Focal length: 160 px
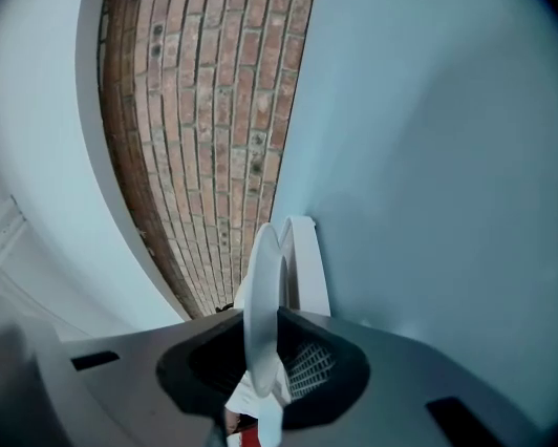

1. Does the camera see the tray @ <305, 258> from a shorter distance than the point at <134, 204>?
Yes
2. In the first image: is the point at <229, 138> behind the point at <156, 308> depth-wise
No
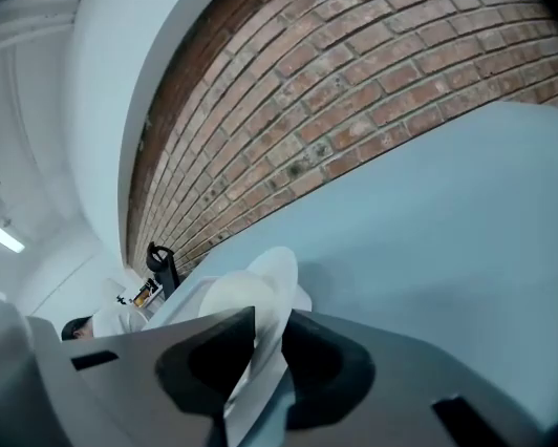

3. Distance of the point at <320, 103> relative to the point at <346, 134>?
10.6 centimeters
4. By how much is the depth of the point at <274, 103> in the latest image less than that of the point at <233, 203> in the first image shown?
24.3 centimeters
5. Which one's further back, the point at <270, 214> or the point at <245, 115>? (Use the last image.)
The point at <270, 214>
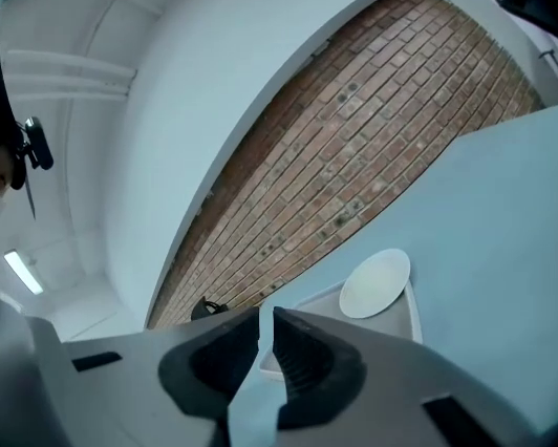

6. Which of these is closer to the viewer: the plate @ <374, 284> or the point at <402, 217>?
The plate @ <374, 284>
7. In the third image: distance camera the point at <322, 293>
40.1 centimeters
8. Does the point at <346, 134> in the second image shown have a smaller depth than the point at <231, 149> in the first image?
Yes
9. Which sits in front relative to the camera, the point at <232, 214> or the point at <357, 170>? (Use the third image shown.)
The point at <357, 170>
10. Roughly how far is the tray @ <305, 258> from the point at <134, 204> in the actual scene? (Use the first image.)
84.8 centimeters
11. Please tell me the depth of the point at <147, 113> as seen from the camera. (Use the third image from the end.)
37.5 centimeters
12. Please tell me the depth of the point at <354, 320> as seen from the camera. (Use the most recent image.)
23.7 centimeters
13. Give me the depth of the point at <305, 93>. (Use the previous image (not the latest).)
34.9 centimeters
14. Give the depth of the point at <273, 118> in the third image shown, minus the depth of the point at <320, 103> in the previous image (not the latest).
31.5 centimeters
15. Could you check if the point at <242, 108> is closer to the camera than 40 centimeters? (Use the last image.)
No
